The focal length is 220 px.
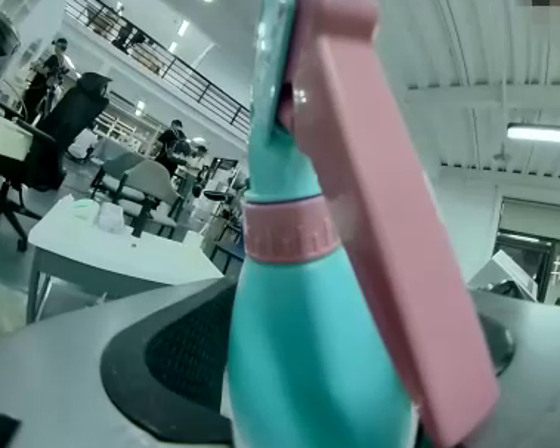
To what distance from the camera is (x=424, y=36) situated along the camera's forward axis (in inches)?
44.38

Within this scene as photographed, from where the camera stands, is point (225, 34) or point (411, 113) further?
point (225, 34)

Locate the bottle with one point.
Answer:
(313, 389)

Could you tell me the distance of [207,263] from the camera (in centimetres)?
102.1

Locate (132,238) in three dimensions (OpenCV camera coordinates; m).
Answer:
(-0.613, 0.082, 0.876)

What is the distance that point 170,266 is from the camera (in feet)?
2.837

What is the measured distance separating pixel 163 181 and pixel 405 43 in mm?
2388

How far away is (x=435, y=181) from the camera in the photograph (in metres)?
3.220

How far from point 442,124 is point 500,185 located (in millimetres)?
1550

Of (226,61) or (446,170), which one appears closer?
(446,170)

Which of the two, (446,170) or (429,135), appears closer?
(429,135)

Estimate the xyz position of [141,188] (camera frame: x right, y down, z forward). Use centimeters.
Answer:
(-111.4, -24.1, 165.7)

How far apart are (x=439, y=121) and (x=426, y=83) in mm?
691

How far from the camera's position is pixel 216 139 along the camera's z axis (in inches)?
280.38

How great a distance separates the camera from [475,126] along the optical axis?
5.956ft

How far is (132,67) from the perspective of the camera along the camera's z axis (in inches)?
171.15

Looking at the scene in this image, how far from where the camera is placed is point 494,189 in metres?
2.490

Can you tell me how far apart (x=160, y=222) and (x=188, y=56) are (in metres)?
6.676
